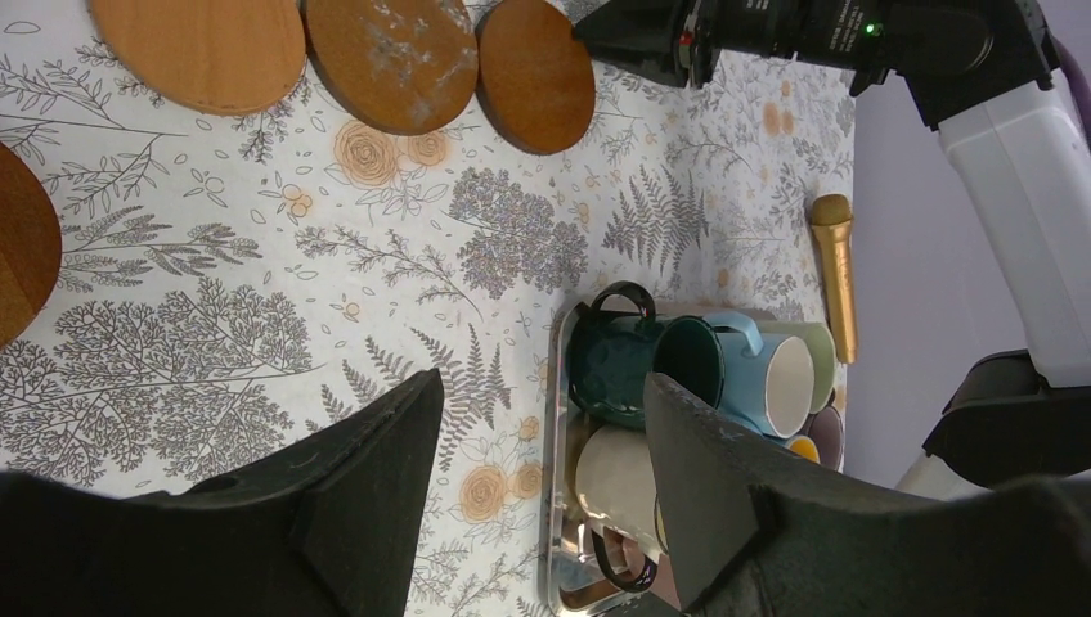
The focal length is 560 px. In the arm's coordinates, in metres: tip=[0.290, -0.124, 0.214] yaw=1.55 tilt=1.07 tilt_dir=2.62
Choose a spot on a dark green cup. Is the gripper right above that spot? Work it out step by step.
Dark green cup: at (611, 359)
Going straight down, the gripper lands at: (298, 348)
Error right in the picture ≈ 0.203 m
Error up in the picture ≈ -0.013 m
Picture right, in the arm's axes = (cos(yaw), sin(yaw)) = (cos(1.55), sin(1.55)) = (0.021, 1.000)
Picture up, in the arm's axes = (-sin(yaw), cos(yaw)) = (-1.000, 0.021)
Move = error right × picture right + error up × picture up = 0.203 × (0.021, 1.000) + (-0.013) × (-1.000, 0.021) = (0.017, 0.203) m
Goal = tip + move = (0.290, -0.124) + (0.017, 0.203) = (0.307, 0.079) m
Length of the move = √(0.017² + 0.203²) = 0.204 m
Lined up (within 0.02 m)? 0.204 ≥ 0.02, so no
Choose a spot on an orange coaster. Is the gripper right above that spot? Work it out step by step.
Orange coaster: at (535, 95)
Going straight down, the gripper lands at: (298, 348)
Error right in the picture ≈ 0.154 m
Error up in the picture ≈ 0.175 m
Picture right, in the arm's axes = (cos(yaw), sin(yaw)) = (cos(1.55), sin(1.55)) = (0.021, 1.000)
Picture up, in the arm's axes = (-sin(yaw), cos(yaw)) = (-1.000, 0.021)
Move = error right × picture right + error up × picture up = 0.154 × (0.021, 1.000) + 0.175 × (-1.000, 0.021) = (-0.172, 0.158) m
Goal = tip + move = (0.290, -0.124) + (-0.172, 0.158) = (0.118, 0.034) m
Length of the move = √((-0.172)² + 0.158²) = 0.234 m
Lined up (within 0.02 m)? 0.234 ≥ 0.02, so no
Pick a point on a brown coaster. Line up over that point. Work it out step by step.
Brown coaster: at (214, 52)
Going straight down, the gripper lands at: (298, 348)
Error right in the picture ≈ -0.044 m
Error up in the picture ≈ 0.146 m
Picture right, in the arm's axes = (cos(yaw), sin(yaw)) = (cos(1.55), sin(1.55)) = (0.021, 1.000)
Picture up, in the arm's axes = (-sin(yaw), cos(yaw)) = (-1.000, 0.021)
Move = error right × picture right + error up × picture up = -0.044 × (0.021, 1.000) + 0.146 × (-1.000, 0.021) = (-0.147, -0.041) m
Goal = tip + move = (0.290, -0.124) + (-0.147, -0.041) = (0.143, -0.165) m
Length of the move = √((-0.147)² + (-0.041)²) = 0.153 m
Lined up before the move (within 0.02 m)? 0.153 ≥ 0.02, so no
